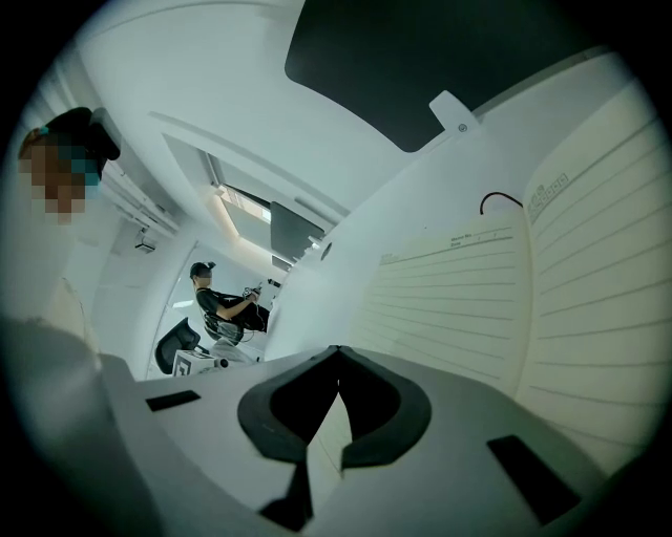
[INFO] open notebook in view: Yes.
[INFO] the surface at (267, 146) range from camera: 16.3 inches.
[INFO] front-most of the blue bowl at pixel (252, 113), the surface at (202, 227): Can't see any blue bowl.
[INFO] the surface at (338, 154)/the surface at (406, 304) closer to camera: The surface at (406, 304).
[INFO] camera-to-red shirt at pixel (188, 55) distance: Not in this picture.
